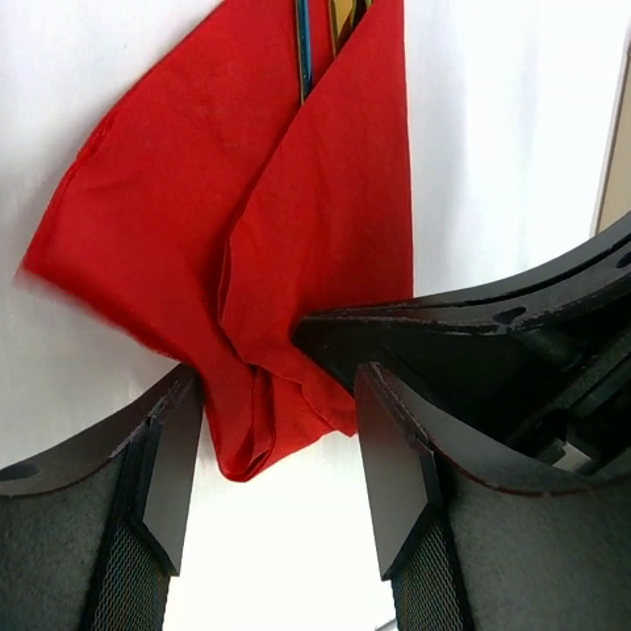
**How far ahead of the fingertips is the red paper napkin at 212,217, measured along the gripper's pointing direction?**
Roughly 0.057 metres ahead of the tips.

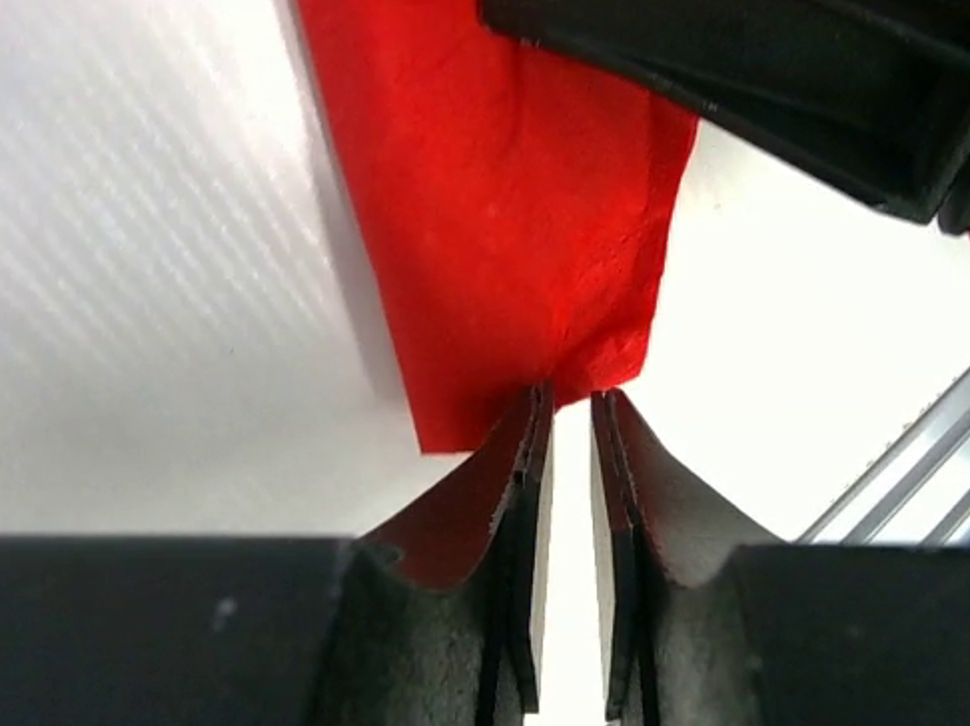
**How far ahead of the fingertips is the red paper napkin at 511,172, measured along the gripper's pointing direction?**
Roughly 0.033 metres ahead of the tips.

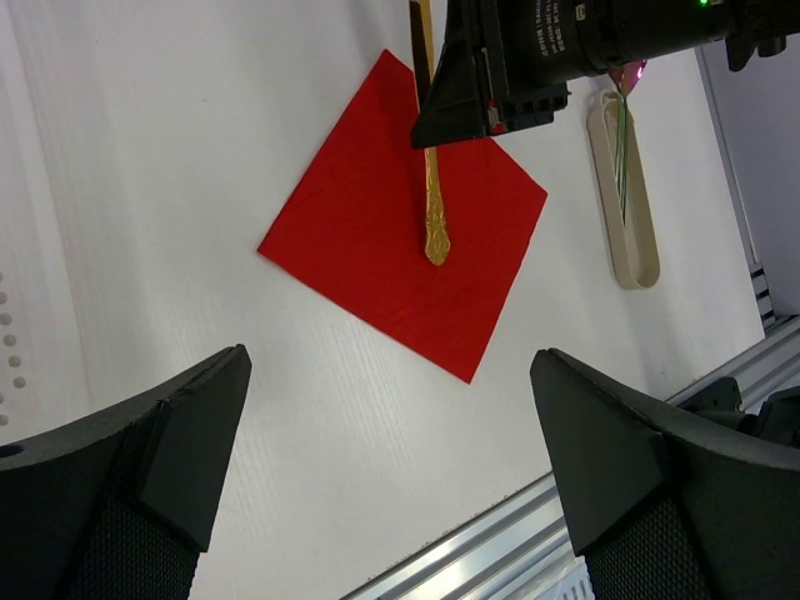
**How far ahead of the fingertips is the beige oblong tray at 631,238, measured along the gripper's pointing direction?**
Roughly 0.292 metres ahead of the tips.

